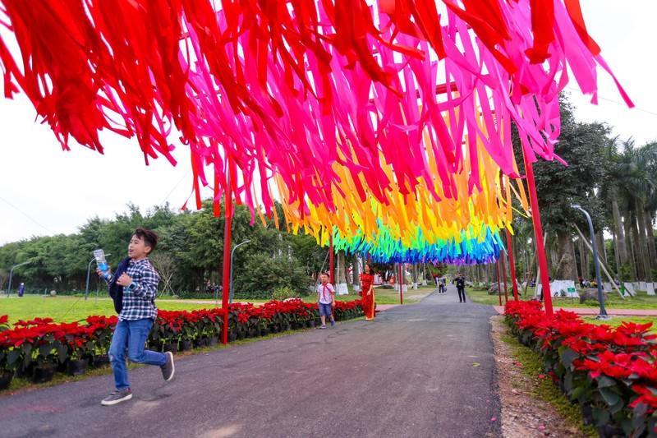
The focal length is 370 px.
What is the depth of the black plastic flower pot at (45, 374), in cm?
396.3
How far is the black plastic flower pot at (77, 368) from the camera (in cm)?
432.8
